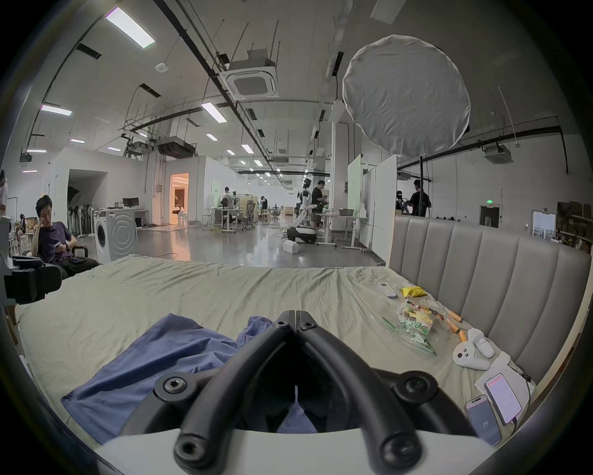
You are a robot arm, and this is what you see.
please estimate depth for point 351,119 5432 mm.
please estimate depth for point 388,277 886 mm.
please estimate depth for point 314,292 732 mm.
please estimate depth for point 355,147 5689 mm.
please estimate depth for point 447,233 560 mm.
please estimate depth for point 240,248 3610 mm.
